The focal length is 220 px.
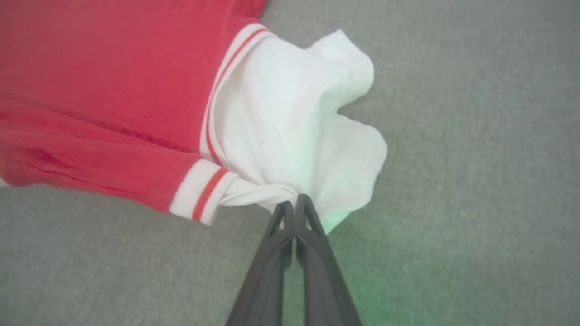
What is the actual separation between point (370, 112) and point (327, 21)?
0.106 meters

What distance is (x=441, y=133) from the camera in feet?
0.554

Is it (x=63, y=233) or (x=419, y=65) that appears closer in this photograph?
(x=63, y=233)

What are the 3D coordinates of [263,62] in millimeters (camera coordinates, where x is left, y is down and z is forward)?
(16, -63, 142)

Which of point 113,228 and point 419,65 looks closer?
point 113,228

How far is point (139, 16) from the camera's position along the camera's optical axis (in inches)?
6.88

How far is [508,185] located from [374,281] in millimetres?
122

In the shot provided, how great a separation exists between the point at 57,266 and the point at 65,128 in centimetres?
9.3

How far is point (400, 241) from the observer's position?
0.467 ft

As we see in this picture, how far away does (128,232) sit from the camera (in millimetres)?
144

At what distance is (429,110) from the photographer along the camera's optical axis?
6.92 inches

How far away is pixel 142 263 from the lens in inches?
5.49

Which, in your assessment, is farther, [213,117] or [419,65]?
[419,65]

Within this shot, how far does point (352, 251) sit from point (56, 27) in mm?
290

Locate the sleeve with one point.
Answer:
(299, 117)

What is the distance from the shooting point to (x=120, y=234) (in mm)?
144

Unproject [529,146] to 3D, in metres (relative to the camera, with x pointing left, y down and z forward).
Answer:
(-0.189, -0.012, 0.167)

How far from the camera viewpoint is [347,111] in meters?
0.172
